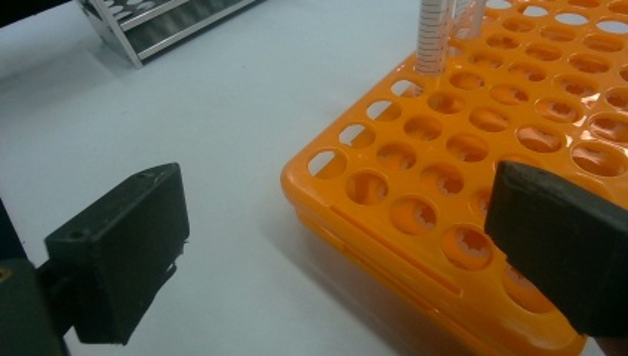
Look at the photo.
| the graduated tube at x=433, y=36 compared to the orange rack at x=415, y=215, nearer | The orange rack. |
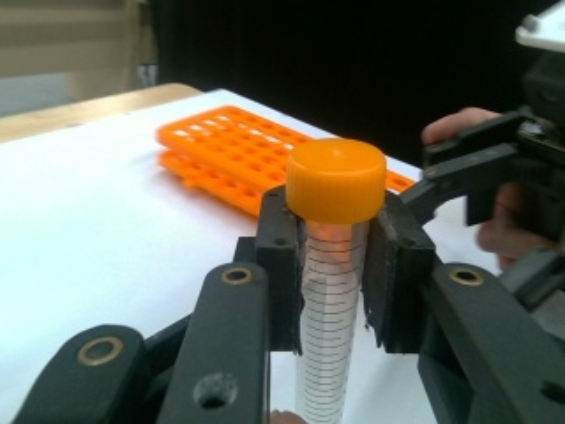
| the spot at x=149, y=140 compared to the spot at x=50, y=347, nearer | The spot at x=50, y=347. |
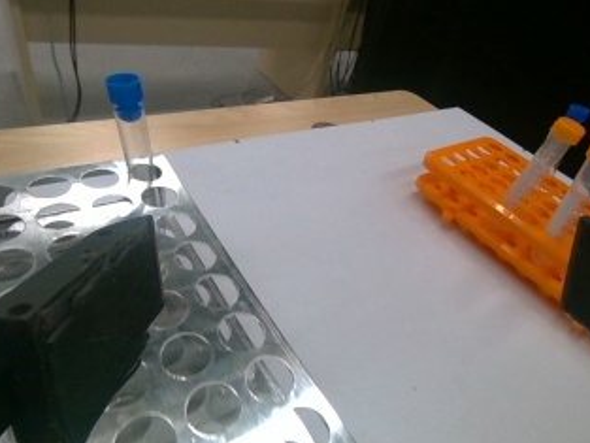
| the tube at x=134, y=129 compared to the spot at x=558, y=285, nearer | The tube at x=134, y=129. |
